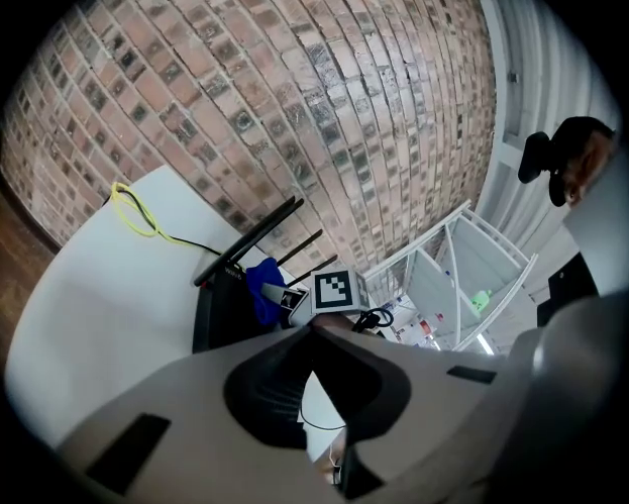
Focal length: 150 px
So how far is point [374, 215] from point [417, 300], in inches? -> 45.4 inches.
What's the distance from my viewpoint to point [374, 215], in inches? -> 24.8 inches.
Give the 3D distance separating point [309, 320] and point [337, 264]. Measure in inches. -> 23.1 inches.
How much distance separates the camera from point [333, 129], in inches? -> 13.9 inches.
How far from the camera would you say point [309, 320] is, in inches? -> 8.1 inches.
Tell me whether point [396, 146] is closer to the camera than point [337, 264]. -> Yes.
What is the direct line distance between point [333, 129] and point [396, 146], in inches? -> 10.0 inches.
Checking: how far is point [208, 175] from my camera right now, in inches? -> 12.7 inches.
